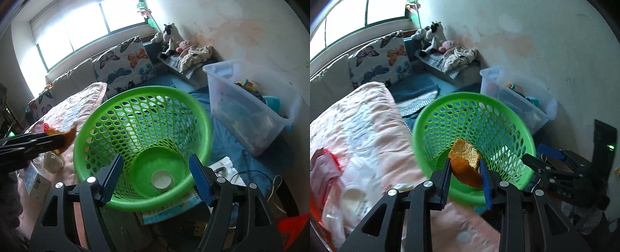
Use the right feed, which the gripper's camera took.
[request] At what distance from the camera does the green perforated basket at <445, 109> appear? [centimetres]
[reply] 29.8 centimetres
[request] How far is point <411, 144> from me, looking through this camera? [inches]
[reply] 8.2 inches
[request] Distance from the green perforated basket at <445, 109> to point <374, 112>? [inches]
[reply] 7.6 inches
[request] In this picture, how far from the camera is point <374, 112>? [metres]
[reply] 0.239 metres
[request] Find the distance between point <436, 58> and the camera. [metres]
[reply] 0.881 metres
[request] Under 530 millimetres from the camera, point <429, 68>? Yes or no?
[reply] No
